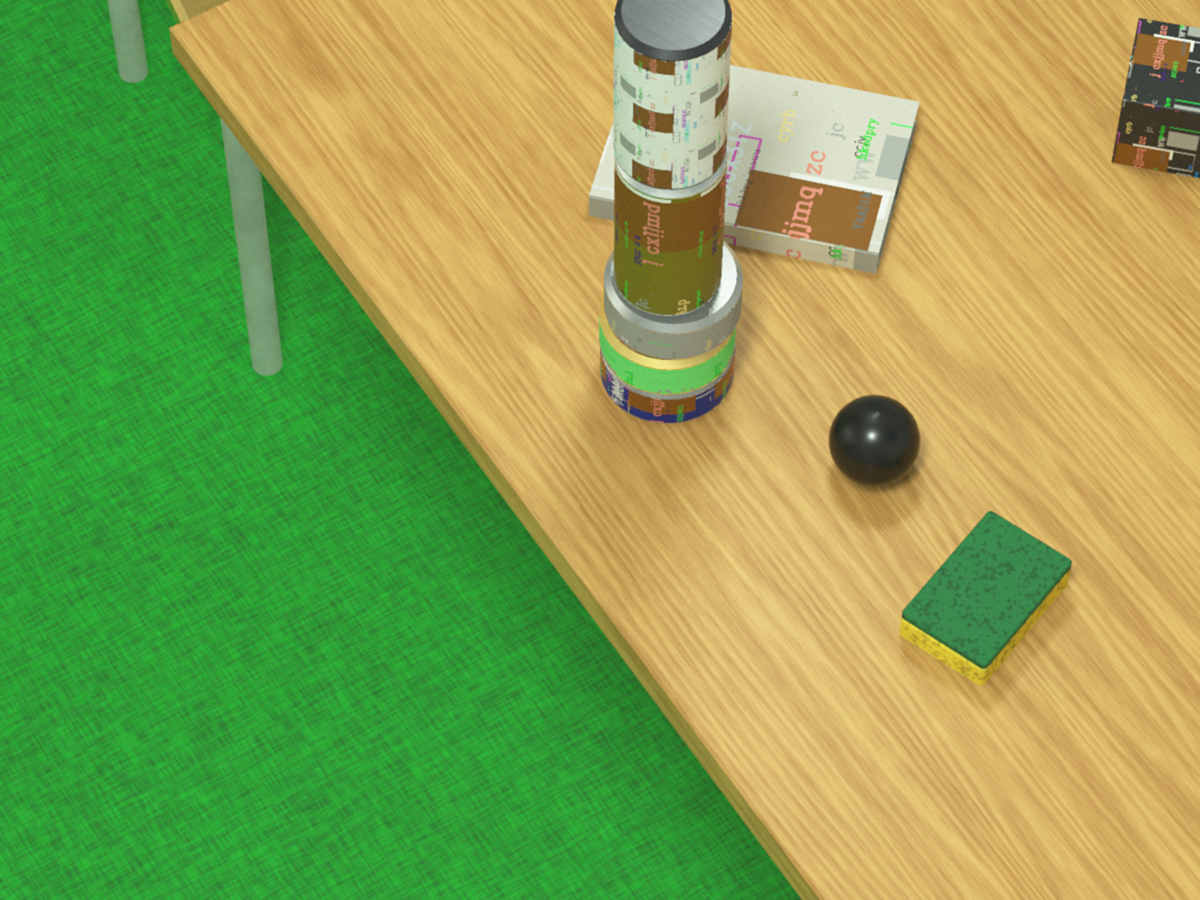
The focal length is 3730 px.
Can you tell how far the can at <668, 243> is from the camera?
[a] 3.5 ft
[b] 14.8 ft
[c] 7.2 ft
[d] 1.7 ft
c
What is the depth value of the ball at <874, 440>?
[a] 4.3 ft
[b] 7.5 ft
b
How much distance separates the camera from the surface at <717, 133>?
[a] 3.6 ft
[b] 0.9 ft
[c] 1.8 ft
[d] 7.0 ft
d
